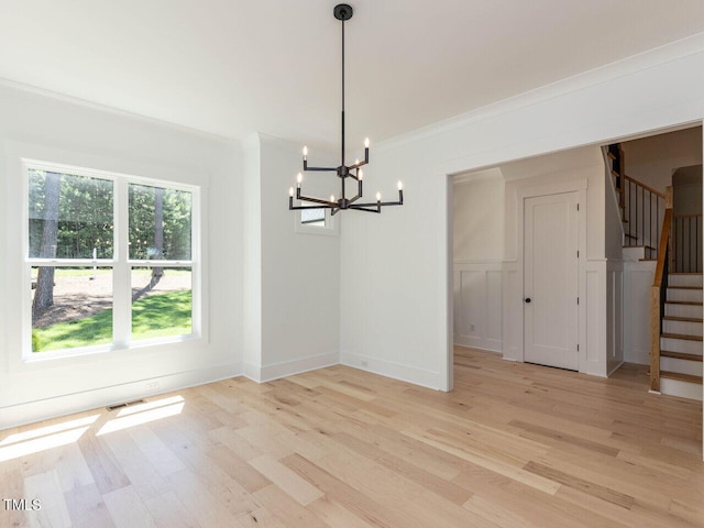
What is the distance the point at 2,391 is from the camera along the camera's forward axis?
3.06m

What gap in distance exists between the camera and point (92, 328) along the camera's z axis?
3.58m

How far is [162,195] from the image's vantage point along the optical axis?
405 cm

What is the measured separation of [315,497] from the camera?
2.15 m

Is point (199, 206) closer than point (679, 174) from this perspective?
Yes

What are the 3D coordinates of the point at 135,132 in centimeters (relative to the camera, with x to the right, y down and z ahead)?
(-220, -134, 377)

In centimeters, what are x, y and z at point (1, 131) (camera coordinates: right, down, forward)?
(-290, -110, 307)

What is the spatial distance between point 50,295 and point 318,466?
9.38ft

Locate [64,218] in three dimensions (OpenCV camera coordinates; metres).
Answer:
(-2.66, -0.42, 3.42)

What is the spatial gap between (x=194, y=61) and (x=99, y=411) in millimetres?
3182

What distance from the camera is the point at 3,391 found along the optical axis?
10.1 feet

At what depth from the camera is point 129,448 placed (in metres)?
2.74

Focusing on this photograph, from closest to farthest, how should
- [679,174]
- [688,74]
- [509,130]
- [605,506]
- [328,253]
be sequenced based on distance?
[605,506] < [688,74] < [509,130] < [328,253] < [679,174]

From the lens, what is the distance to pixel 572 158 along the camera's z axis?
15.2ft

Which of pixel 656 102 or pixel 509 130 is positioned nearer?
pixel 656 102

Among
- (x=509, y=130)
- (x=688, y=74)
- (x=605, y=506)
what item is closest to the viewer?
(x=605, y=506)

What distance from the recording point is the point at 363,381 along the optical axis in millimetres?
4336

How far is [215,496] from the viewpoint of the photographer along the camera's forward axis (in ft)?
7.08

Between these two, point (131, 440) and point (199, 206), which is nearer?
point (131, 440)

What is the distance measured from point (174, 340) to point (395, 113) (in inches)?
133

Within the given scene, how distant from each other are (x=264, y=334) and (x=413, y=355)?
1746 millimetres

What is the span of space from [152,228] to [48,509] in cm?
263

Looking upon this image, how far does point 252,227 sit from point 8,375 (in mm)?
2558
